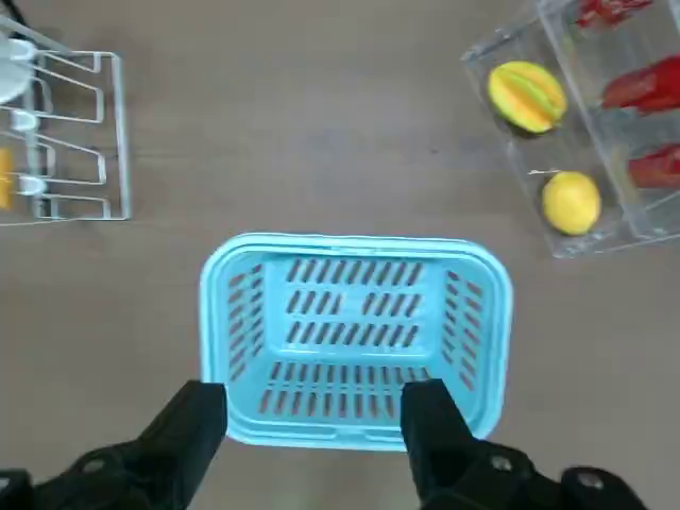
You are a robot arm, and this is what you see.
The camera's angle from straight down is 9°.
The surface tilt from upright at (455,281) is 5°.
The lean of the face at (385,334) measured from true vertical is 90°.
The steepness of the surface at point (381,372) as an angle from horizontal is 83°.
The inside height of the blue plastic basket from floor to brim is 7.1 inches.
